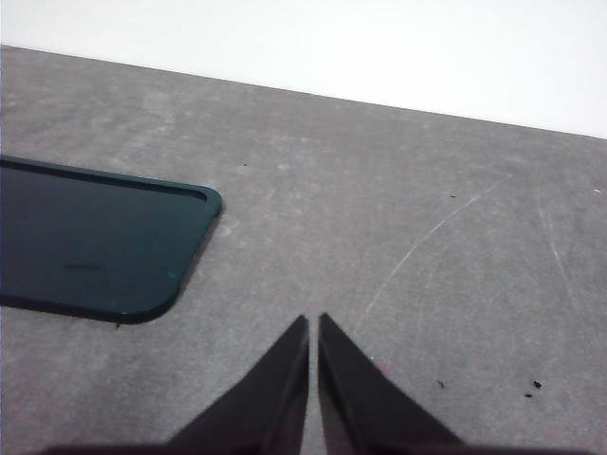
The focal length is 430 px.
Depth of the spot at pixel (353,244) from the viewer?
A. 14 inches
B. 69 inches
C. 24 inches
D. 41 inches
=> A.
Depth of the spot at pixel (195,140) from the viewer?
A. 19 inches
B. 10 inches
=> A.
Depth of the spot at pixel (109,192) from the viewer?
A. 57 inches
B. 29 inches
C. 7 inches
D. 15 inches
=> D.
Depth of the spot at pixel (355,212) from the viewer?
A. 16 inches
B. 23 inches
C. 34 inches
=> A.
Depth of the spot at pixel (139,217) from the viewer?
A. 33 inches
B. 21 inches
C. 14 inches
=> C.
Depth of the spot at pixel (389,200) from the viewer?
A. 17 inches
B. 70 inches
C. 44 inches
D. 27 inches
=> A.
